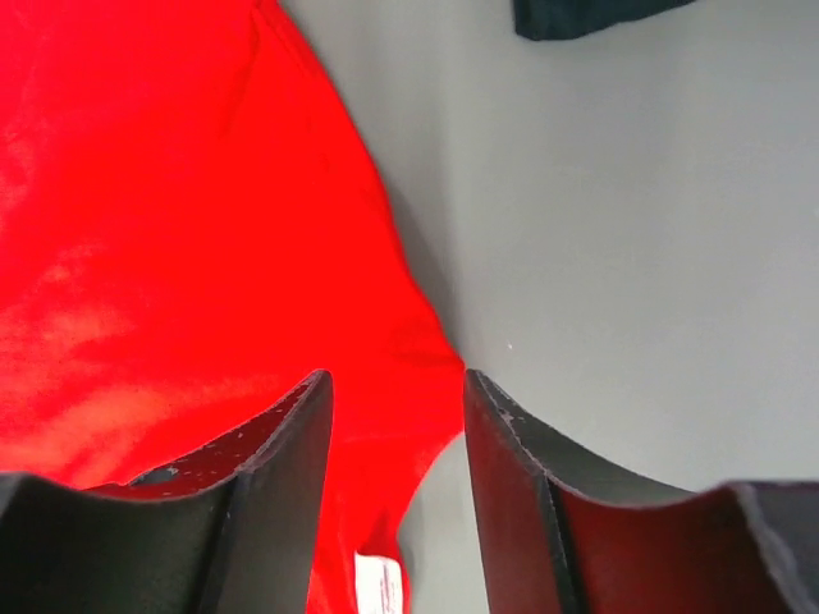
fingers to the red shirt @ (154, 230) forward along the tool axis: 5.9 cm.
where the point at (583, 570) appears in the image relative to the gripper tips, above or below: Below.
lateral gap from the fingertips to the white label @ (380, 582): Left: 0.8 cm.
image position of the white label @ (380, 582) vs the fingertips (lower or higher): Lower.
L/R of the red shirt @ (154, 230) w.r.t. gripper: Left.
